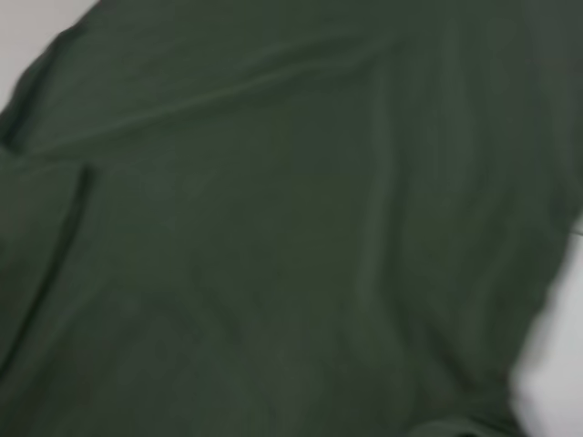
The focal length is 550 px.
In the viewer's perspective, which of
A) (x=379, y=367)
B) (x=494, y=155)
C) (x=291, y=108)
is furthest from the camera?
(x=291, y=108)

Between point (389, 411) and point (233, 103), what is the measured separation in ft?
0.94

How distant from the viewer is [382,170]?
1.335 feet

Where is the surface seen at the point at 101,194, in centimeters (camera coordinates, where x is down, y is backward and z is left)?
(-2.0, -44.4, 15.6)

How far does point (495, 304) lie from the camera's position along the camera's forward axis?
33.2 cm

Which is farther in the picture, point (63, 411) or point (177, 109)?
point (177, 109)

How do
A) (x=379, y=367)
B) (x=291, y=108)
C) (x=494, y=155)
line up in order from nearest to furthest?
(x=379, y=367)
(x=494, y=155)
(x=291, y=108)

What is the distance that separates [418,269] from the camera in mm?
354

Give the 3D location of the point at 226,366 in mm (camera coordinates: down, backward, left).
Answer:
(91, -342, 44)

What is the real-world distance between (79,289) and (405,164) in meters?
0.25

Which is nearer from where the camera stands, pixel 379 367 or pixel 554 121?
pixel 379 367

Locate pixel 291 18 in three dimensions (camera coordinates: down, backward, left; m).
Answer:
(-0.193, -0.532, 0.005)

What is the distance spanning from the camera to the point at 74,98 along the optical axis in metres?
0.52

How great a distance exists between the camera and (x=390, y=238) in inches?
14.64

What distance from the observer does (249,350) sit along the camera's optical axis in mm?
346

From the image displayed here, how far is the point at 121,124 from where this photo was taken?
487mm

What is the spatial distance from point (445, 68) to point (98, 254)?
31.1 cm

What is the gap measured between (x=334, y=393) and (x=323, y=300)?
60 mm

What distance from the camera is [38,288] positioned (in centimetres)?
40.2

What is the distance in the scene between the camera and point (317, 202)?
401mm

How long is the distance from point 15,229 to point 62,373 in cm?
13.8

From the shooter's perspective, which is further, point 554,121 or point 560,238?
point 554,121

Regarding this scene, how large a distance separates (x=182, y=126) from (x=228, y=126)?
0.04 metres
